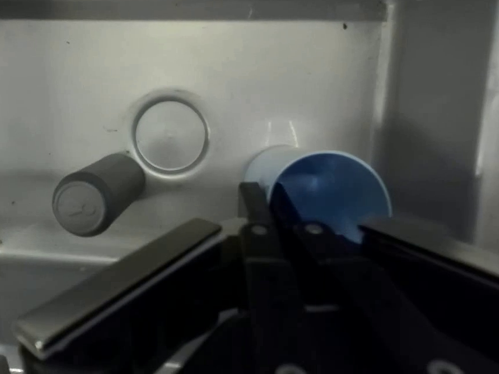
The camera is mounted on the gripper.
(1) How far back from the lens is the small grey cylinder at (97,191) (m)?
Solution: 0.171
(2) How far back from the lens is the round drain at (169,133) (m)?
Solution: 0.226
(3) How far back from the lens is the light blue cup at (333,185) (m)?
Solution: 0.191
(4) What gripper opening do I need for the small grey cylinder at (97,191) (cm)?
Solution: 2.7
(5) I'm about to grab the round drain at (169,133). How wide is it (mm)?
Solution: 39
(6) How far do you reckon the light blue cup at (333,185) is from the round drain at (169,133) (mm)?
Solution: 86
